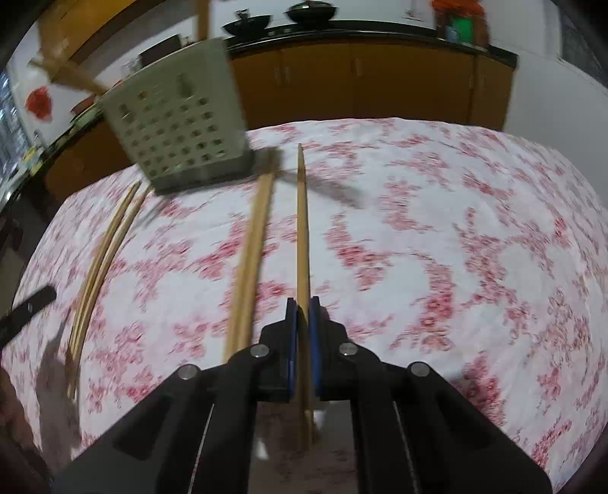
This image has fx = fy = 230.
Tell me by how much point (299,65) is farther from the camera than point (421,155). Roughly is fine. about 73 cm
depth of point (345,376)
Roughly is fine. about 7 cm
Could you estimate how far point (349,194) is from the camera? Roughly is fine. about 19 cm
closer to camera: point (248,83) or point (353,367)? point (353,367)
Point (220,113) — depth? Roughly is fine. about 17 cm
